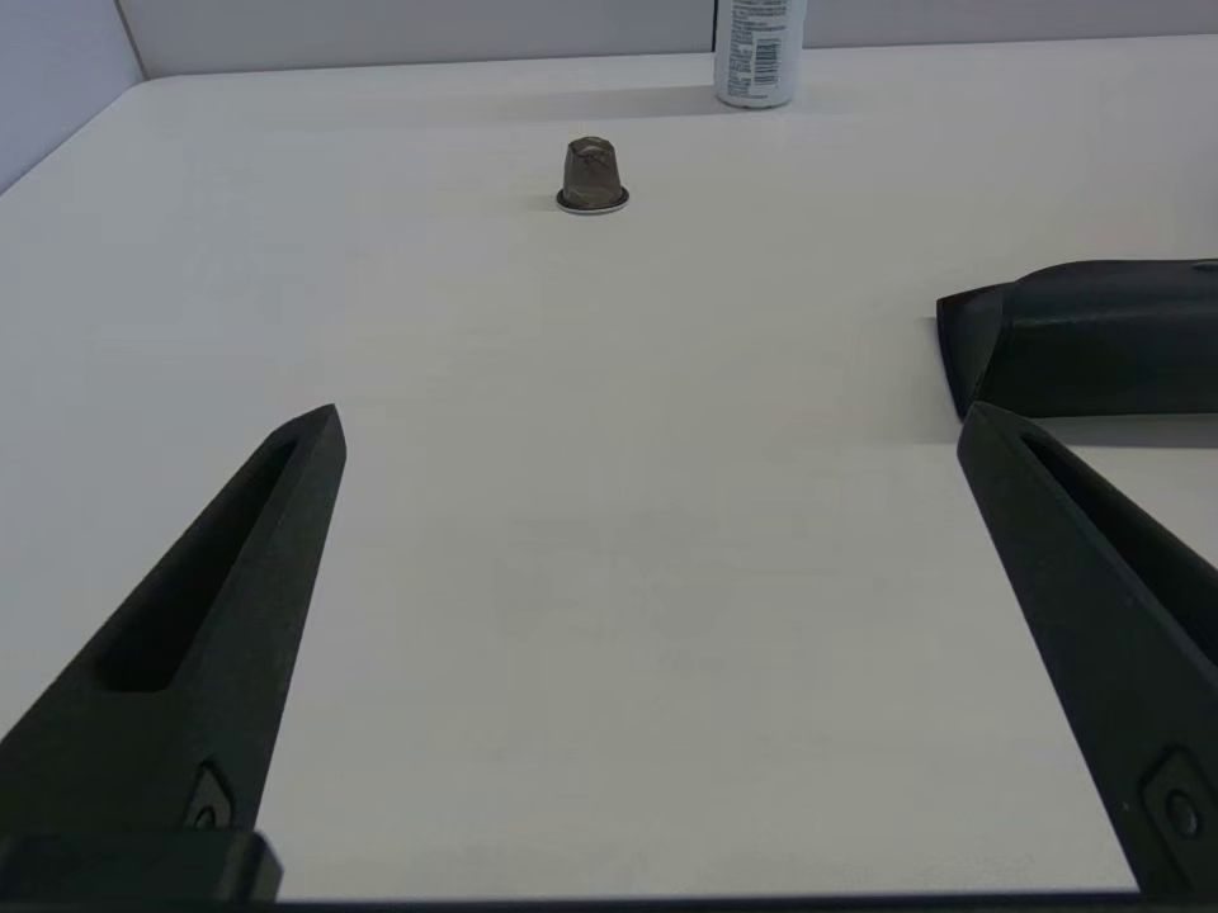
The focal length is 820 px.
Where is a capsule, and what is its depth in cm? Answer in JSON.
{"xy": [594, 175], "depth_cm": 38.6}
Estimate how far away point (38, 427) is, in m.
0.290
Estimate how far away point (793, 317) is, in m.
0.321
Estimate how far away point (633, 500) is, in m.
0.251
